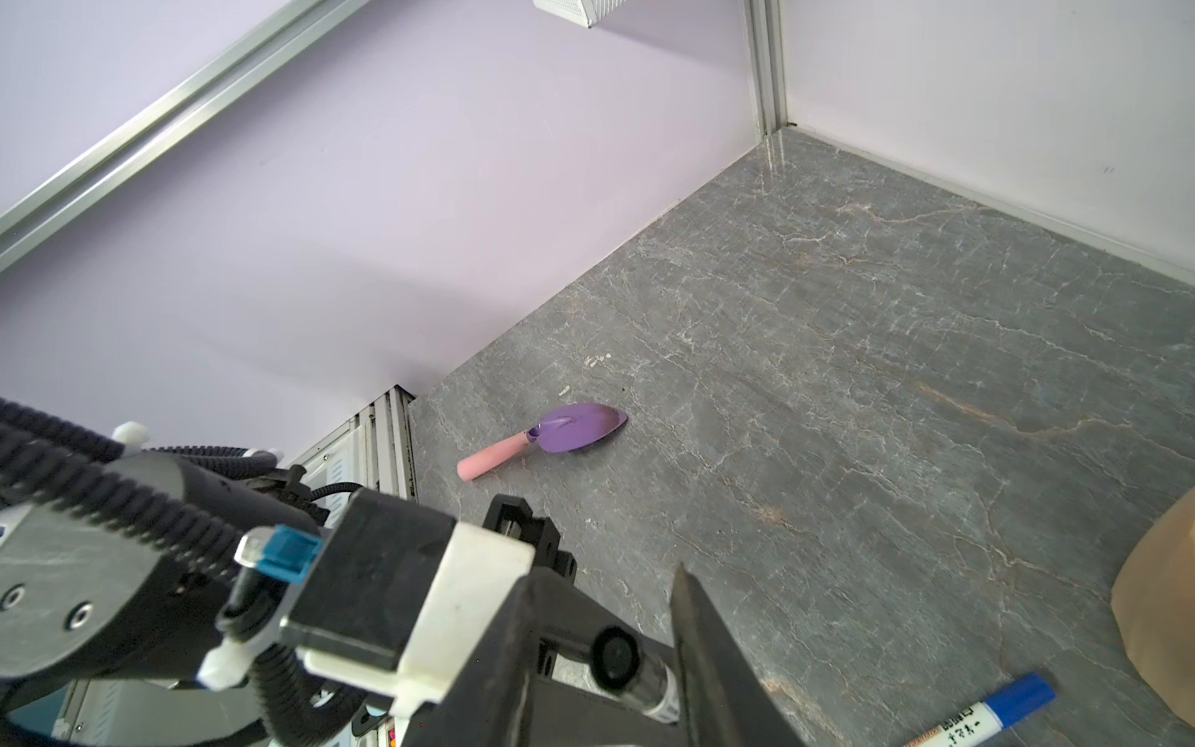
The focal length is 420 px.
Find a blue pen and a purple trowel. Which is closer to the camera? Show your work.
Blue pen: pixel (989, 717), depth ≈ 24.3 cm
Purple trowel: pixel (579, 424), depth ≈ 46.6 cm
Compare the depths: 24.3 < 46.6
Answer: blue pen
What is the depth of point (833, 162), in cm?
55.2
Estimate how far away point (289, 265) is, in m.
0.508
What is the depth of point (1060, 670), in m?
0.250
